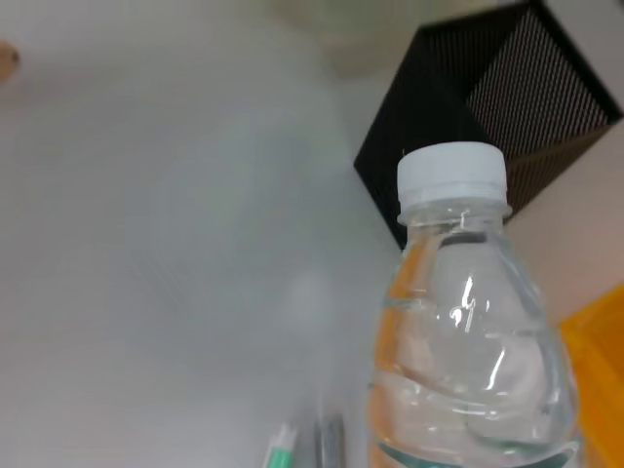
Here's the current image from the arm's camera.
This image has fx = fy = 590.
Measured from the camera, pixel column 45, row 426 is 10.2 inches away.
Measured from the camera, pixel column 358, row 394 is 11.5 inches away.
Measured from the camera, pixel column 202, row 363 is 11.2 inches away.
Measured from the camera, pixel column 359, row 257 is 12.8 inches away.
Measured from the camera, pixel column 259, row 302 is 11.9 inches away.
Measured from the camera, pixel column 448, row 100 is 9.9 inches away.
